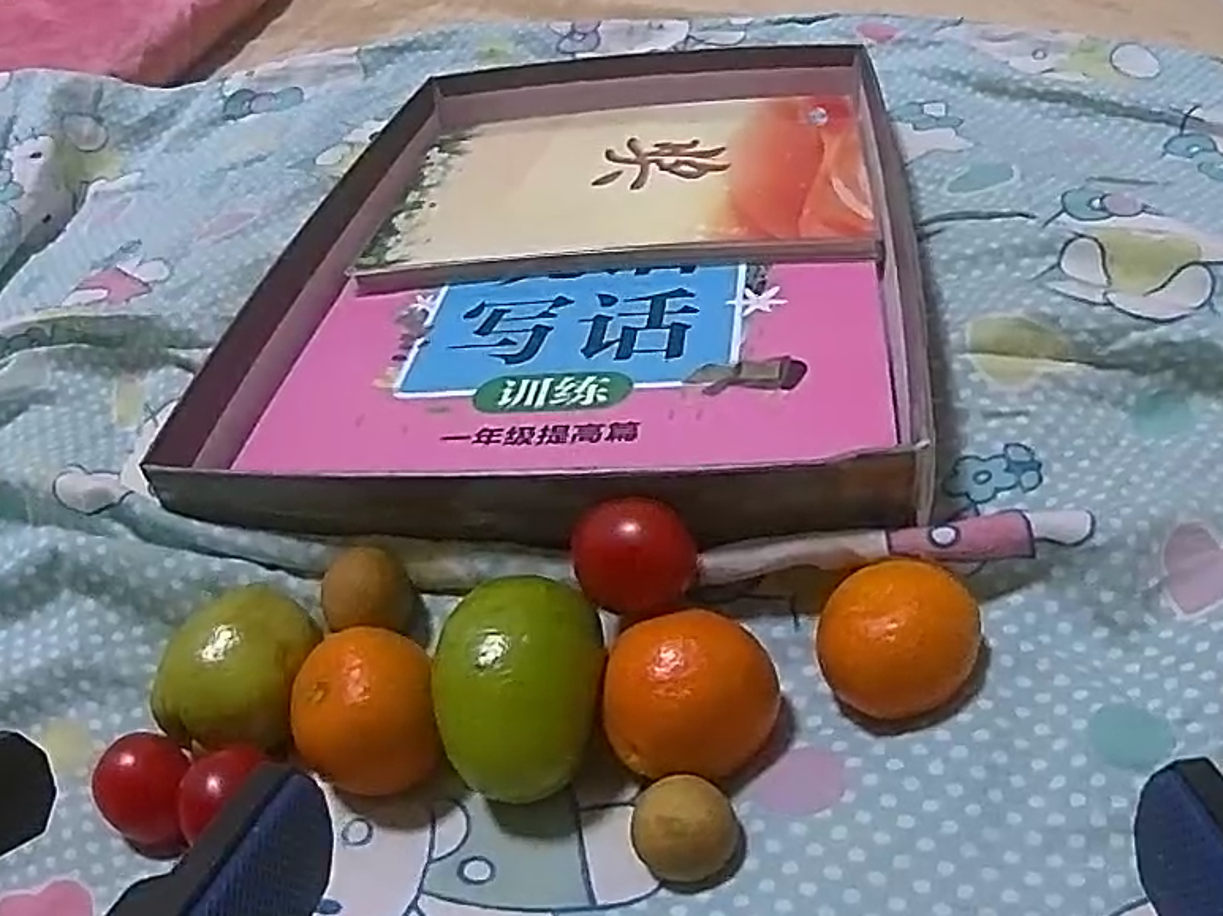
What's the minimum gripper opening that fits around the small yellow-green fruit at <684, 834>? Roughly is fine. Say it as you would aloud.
two centimetres

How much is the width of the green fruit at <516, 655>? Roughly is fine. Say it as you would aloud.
four centimetres

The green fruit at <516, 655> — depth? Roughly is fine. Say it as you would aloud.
twenty-one centimetres

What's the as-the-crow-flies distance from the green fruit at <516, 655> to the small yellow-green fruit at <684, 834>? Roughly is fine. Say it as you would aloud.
five centimetres

